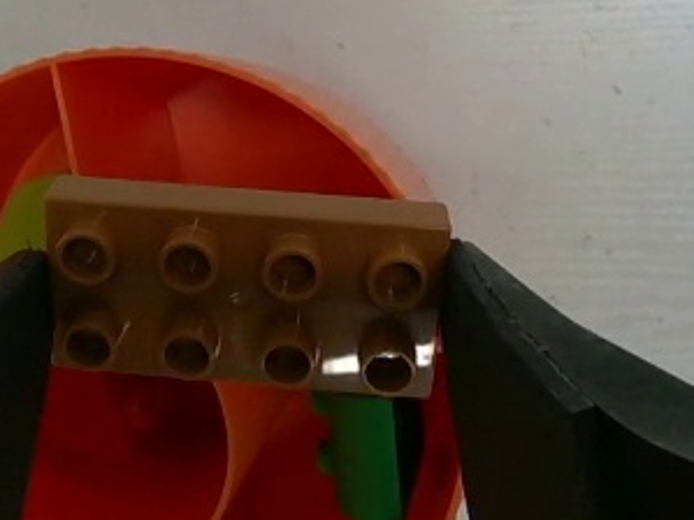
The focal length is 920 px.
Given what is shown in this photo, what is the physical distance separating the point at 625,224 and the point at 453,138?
55 millimetres

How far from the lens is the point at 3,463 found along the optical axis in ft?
0.39

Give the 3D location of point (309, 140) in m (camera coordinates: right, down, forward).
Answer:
(-0.011, -0.034, 0.259)

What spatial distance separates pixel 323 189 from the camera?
0.865 feet

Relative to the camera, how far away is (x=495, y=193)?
276 mm

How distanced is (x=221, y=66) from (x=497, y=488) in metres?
0.10

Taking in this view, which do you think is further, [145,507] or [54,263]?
[145,507]

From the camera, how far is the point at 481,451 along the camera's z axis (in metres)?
0.12

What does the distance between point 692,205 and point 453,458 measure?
0.12 metres

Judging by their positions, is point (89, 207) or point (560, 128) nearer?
point (89, 207)

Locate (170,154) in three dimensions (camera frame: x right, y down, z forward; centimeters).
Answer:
(-4.9, -2.9, 25.2)

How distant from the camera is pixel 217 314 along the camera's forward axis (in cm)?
14.9

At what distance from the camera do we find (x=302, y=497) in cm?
25.4

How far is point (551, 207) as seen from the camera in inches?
10.82

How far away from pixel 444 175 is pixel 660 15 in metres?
0.08

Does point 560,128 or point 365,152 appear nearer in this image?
point 365,152

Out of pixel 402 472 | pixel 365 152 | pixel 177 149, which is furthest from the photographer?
pixel 177 149

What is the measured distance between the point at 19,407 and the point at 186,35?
17.8 centimetres

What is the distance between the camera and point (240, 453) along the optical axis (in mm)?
175

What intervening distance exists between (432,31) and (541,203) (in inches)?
2.36

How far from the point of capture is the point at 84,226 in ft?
0.46

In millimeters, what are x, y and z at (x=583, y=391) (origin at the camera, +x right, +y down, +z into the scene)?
(22, 12, 89)

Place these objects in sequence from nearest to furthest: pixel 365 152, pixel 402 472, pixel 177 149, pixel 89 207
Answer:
pixel 89 207, pixel 365 152, pixel 402 472, pixel 177 149
